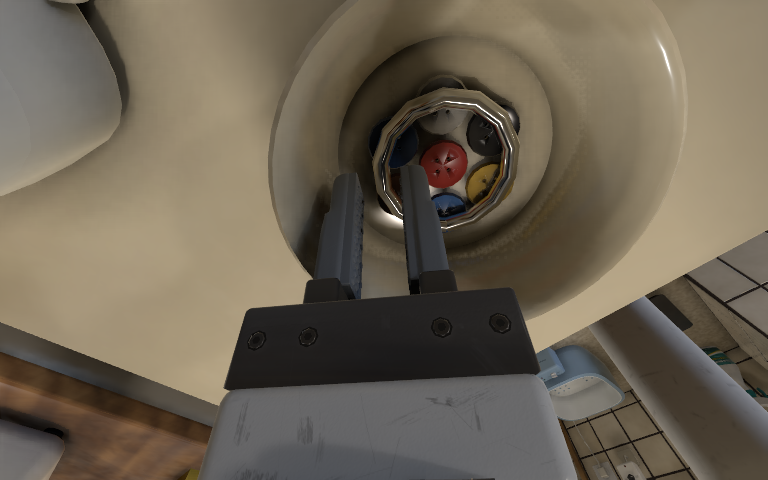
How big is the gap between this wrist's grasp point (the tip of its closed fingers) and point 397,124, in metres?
0.026

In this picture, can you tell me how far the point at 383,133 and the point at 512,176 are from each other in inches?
2.51

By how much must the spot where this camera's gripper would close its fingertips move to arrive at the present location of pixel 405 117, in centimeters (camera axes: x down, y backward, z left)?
(-2.7, 0.6, -1.0)

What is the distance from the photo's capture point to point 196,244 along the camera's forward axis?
0.181 m

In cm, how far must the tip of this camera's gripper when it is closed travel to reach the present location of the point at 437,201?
3.9

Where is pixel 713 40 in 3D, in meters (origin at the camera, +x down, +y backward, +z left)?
(-0.083, -0.119, -0.137)

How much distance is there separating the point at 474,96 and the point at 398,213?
0.062 m

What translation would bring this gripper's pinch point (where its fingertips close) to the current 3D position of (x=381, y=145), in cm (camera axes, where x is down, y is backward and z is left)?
(-1.8, -0.2, 0.0)

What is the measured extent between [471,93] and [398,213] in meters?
0.062

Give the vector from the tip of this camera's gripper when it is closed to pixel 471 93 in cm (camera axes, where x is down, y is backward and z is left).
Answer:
(-3.5, 1.0, -3.7)

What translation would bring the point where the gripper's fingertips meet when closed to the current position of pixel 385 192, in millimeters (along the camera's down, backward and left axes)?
(2, -13, -2)

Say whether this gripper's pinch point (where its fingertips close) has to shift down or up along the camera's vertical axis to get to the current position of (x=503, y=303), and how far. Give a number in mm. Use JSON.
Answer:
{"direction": "down", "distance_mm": 40}

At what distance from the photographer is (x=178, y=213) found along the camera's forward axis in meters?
0.169

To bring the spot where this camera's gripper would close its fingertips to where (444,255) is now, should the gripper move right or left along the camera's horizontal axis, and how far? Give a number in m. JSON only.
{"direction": "right", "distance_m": 0.020}

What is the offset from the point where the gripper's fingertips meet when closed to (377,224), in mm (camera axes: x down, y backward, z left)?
(16, -37, 2)

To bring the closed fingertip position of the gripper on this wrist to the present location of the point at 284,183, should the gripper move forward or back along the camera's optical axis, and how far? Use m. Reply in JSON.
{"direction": "back", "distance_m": 0.026}

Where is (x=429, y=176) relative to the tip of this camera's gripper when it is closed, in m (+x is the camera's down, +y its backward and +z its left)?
(-0.007, -0.017, -0.024)

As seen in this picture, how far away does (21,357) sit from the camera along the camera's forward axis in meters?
0.256

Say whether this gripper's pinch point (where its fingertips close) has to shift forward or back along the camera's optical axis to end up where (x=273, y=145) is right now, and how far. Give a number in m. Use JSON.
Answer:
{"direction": "back", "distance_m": 0.037}

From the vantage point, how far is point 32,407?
0.256 m
